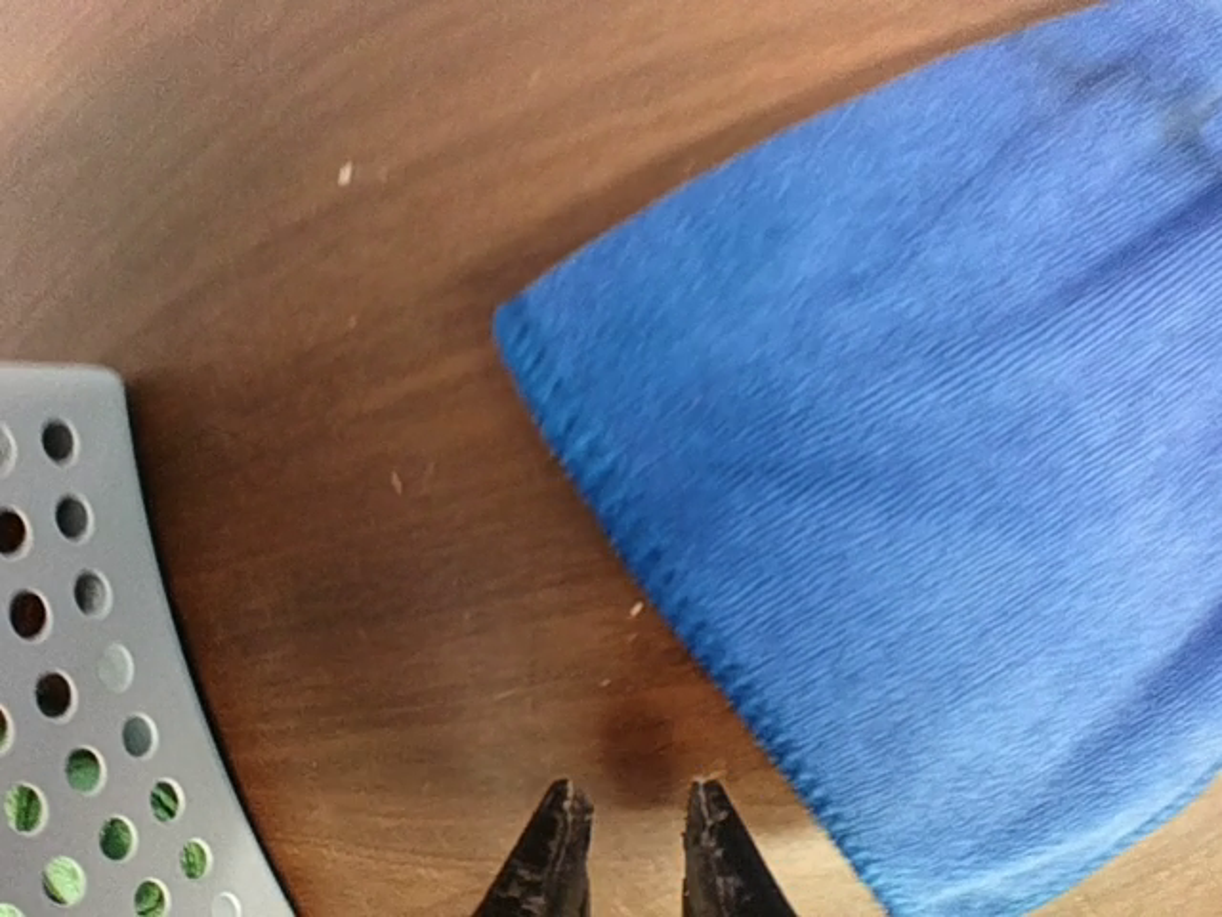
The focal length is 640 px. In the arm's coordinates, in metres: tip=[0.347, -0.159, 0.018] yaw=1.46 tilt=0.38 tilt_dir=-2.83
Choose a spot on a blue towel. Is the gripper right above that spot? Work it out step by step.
Blue towel: at (875, 396)
Spot straight below the gripper: (643, 780)
Offset right in the picture ≈ 0.034 m
Offset up in the picture ≈ 0.065 m
Picture right, in the arm's axes = (cos(yaw), sin(yaw)) = (cos(1.46), sin(1.46)) = (0.111, 0.994)
Picture up, in the arm's axes = (-sin(yaw), cos(yaw)) = (-0.994, 0.111)
Move = offset right × picture right + offset up × picture up = 0.034 × (0.111, 0.994) + 0.065 × (-0.994, 0.111) = (-0.061, 0.041) m
New position = tip + move = (0.347, -0.159) + (-0.061, 0.041) = (0.286, -0.118) m
Length of the move = √((-0.061)² + 0.041²) = 0.073 m
Lined up (within 0.02 m)? 0.073 ≥ 0.02, so no
